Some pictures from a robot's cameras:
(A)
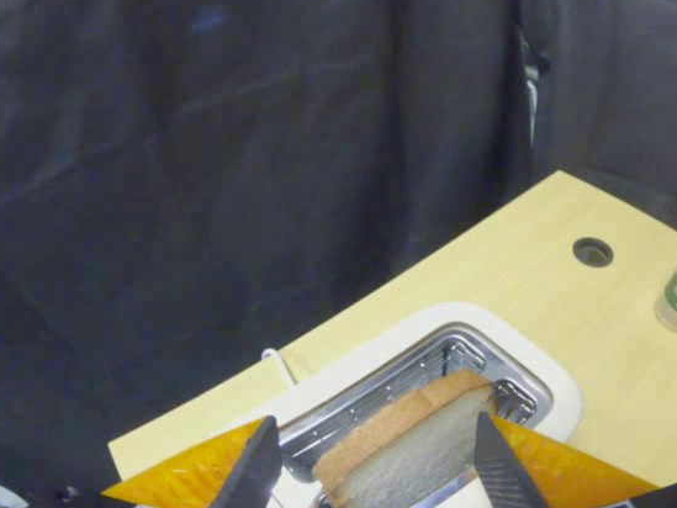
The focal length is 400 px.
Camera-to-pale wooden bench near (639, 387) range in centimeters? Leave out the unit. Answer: 29
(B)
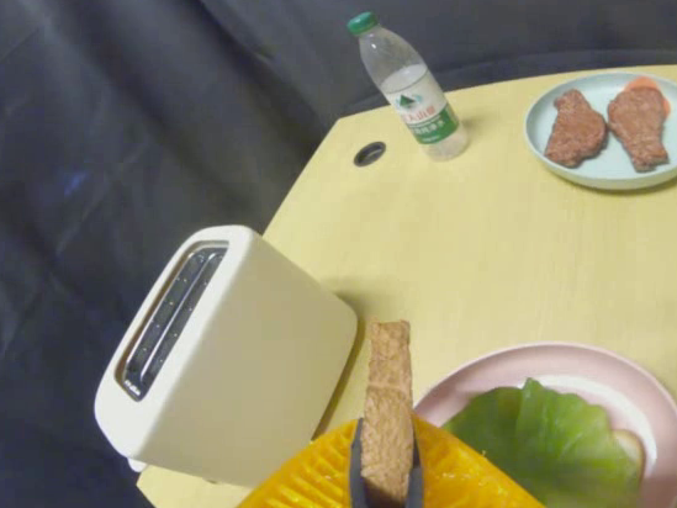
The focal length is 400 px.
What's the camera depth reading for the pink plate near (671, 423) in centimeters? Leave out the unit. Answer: 16
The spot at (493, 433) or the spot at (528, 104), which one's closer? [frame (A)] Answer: spot at (493, 433)
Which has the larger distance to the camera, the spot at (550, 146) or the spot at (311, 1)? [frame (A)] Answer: spot at (550, 146)
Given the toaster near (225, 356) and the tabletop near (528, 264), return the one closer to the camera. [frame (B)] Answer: toaster
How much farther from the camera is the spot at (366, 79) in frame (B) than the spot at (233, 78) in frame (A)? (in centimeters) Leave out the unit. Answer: 26
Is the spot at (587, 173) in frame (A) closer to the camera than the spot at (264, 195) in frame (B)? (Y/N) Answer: Y
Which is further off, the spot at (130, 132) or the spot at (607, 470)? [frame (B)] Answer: spot at (130, 132)
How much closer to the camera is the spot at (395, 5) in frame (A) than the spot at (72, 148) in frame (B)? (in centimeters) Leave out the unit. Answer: 13
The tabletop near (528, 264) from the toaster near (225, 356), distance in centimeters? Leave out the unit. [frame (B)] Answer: 26
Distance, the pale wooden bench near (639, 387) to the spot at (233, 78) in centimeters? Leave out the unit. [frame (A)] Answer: 62
